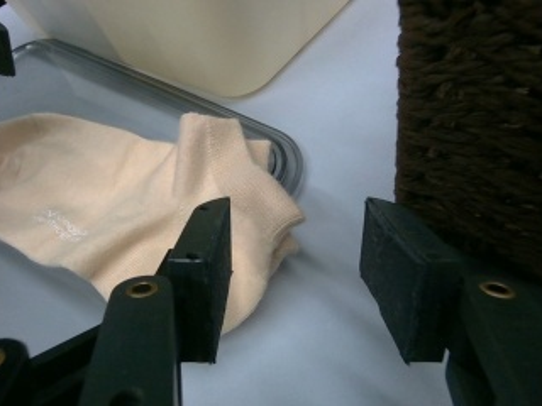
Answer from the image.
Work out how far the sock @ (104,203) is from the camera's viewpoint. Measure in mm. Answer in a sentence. In camera coordinates, the sock @ (104,203) has a depth of 167 mm.
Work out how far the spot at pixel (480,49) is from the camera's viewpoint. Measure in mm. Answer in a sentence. In camera coordinates, the spot at pixel (480,49) has a depth of 76 mm.
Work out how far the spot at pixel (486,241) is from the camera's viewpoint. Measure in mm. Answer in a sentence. In camera coordinates, the spot at pixel (486,241) has a depth of 118 mm.
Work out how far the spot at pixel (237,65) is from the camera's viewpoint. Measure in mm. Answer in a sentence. In camera coordinates, the spot at pixel (237,65) has a depth of 190 mm.
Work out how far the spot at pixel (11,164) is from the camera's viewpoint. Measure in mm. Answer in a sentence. In camera coordinates, the spot at pixel (11,164) has a depth of 188 mm.
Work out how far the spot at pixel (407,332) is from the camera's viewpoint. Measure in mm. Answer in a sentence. In camera coordinates, the spot at pixel (407,332) has a depth of 74 mm.
